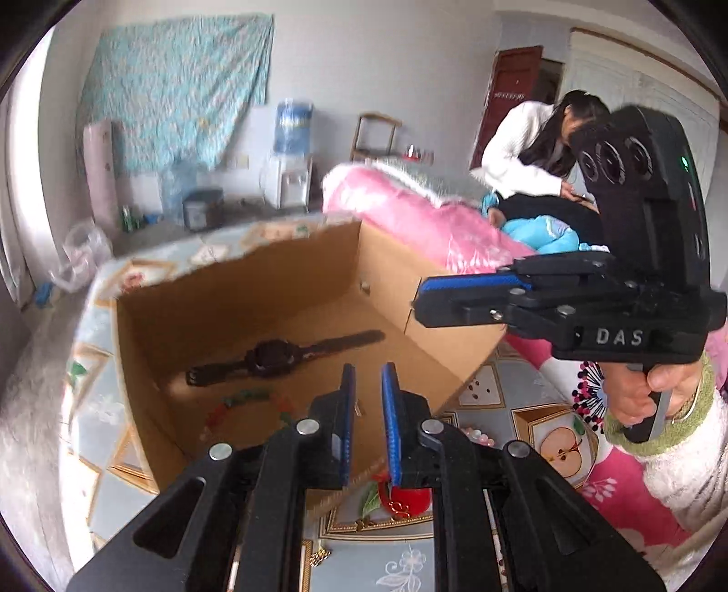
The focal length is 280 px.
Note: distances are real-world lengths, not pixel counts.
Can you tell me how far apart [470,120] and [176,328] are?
300.2 cm

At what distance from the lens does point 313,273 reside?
12.77 inches

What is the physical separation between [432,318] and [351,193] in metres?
0.709

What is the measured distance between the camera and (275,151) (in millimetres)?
1536

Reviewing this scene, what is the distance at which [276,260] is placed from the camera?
10.88 inches

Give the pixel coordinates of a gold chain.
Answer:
(321, 557)

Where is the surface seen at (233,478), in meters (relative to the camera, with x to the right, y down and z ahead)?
(-0.037, 0.047, 0.061)

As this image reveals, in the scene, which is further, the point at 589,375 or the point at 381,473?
the point at 589,375

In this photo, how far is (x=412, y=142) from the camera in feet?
6.931

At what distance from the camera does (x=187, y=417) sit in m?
0.209

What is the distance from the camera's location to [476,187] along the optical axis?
89.6 cm

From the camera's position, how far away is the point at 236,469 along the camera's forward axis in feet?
0.213

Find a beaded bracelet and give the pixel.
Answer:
[246,401]

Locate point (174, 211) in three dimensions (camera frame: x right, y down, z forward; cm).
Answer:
(-115.2, -58.1, 134.0)

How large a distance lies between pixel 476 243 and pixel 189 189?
1.633 m

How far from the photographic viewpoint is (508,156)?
0.777 m

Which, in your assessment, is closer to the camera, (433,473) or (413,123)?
(433,473)

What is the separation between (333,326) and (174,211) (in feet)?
5.282

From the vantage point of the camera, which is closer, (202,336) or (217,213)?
(202,336)
